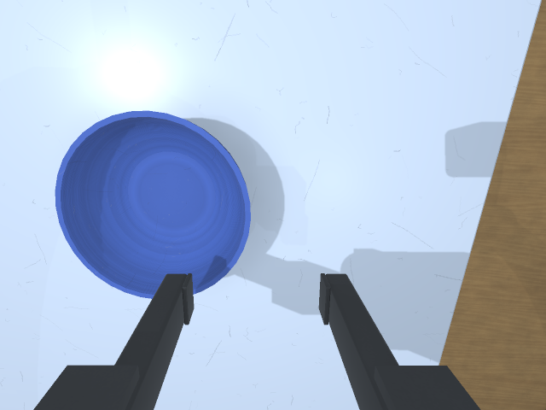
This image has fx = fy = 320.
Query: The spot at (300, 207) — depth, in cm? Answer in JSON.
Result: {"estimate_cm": 21.8}
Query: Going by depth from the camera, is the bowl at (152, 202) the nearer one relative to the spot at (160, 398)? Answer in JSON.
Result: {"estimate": true}
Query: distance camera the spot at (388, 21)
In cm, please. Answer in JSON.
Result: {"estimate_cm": 18.7}
